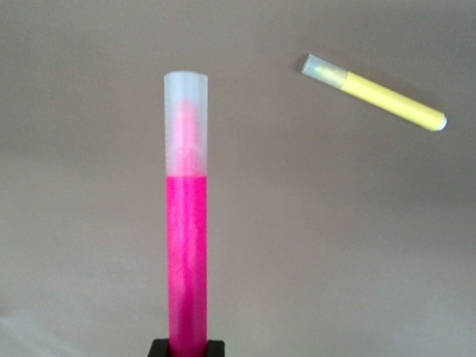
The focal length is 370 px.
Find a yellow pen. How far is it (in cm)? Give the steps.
Location: (377, 95)
Opposite edges: (305, 63), (445, 126)
Apparent size = √((445 - 305)² + (126 - 63)²) = 154 px
Actual size ≈ 13.5 cm
Depth = focal length · actual size / apparent size = 370 · 13.5 / 154 = 32.4 cm
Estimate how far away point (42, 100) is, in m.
0.36
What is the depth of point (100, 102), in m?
0.35
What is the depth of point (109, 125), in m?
0.37
